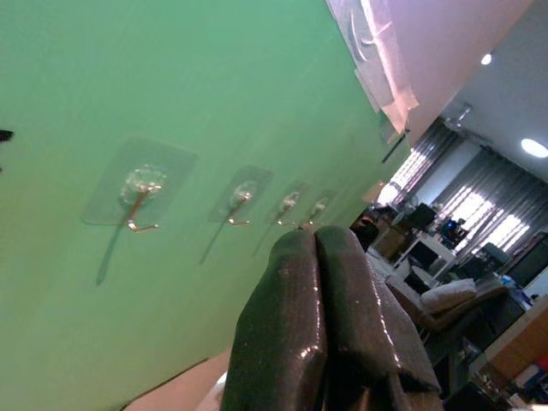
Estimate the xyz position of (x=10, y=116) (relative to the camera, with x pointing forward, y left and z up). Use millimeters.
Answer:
(121, 93, 32)

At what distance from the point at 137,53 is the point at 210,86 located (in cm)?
4.6

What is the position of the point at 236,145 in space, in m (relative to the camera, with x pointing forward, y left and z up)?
(0.235, 0.027, 0.041)

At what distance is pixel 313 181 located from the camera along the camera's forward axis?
39.0cm

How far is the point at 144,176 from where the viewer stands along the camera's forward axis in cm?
19.2

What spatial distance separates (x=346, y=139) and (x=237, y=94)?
0.198m

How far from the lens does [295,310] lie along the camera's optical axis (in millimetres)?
63

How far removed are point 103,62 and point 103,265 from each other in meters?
0.128

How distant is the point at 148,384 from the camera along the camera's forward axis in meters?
0.431

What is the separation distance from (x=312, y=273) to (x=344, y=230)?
0.021m

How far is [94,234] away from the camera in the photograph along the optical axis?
0.192m

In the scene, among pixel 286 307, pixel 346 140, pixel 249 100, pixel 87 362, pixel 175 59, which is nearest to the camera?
pixel 286 307

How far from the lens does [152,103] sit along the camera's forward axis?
163 millimetres

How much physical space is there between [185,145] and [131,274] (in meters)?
0.106

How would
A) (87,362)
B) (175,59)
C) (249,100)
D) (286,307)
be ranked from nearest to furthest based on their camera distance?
(286,307) → (175,59) → (249,100) → (87,362)

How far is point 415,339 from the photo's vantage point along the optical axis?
6.3cm

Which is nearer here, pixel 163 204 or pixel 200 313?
pixel 163 204

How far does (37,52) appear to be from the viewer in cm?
11.6

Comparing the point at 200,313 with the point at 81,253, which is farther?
the point at 200,313

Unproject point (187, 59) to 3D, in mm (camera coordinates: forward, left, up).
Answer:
(162, 41, 69)

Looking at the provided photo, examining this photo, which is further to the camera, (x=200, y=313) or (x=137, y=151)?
(x=200, y=313)

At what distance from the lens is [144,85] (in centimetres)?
15.3
